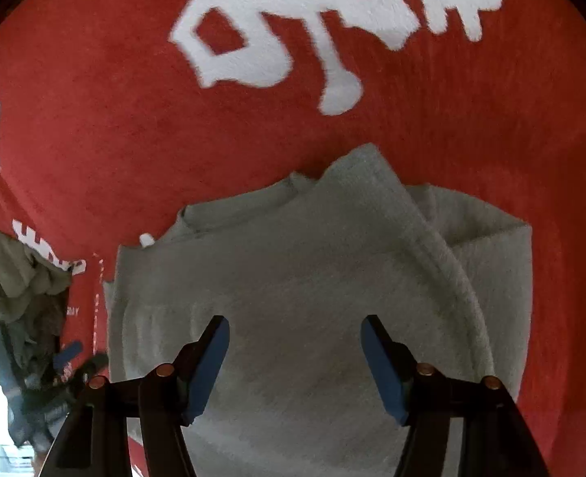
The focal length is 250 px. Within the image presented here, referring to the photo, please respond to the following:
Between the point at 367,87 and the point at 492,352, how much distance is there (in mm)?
198

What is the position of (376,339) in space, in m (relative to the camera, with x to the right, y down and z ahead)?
(0.037, 0.044, 0.101)

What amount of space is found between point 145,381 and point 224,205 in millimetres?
193

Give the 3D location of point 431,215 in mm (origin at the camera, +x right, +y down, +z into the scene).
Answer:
(107, -20, 174)

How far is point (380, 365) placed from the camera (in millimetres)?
91

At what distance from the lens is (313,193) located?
0.684ft

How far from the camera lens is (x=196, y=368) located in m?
0.082

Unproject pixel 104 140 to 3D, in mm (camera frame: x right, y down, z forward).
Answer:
(-168, -91, 166)

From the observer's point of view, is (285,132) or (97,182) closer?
(285,132)

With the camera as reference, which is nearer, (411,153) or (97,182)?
(411,153)

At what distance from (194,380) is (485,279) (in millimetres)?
190

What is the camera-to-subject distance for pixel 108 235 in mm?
313

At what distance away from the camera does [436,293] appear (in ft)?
0.495

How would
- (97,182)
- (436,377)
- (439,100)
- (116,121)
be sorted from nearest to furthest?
(436,377) → (439,100) → (116,121) → (97,182)

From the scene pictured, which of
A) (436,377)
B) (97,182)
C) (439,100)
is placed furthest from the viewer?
(97,182)

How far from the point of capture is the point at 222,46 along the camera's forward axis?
111 mm

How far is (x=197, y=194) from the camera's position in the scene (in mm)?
232

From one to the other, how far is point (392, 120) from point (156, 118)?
0.554 ft

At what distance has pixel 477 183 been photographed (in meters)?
0.166

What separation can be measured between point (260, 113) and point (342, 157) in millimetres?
69

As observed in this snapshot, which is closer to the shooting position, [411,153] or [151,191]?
[411,153]

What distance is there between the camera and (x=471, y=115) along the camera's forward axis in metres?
0.125

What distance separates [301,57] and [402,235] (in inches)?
5.37
